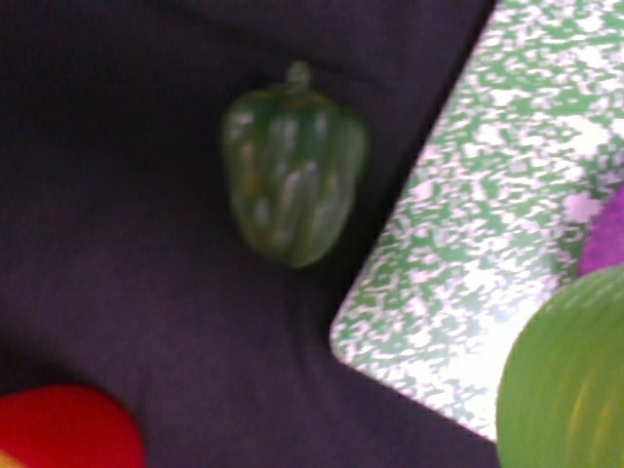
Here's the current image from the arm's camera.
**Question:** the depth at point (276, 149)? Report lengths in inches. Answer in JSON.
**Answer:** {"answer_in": 7.2}

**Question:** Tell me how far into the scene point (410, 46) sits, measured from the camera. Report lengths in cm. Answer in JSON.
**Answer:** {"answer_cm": 22.1}

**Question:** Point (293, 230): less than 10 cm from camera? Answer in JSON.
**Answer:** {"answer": false}

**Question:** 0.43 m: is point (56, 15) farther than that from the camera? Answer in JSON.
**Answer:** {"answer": false}

